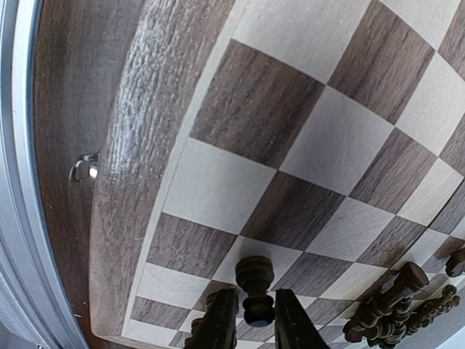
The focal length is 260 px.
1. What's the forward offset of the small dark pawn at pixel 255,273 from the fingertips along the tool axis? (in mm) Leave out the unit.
9
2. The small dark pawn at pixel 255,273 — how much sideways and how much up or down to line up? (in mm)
0 left, 8 up
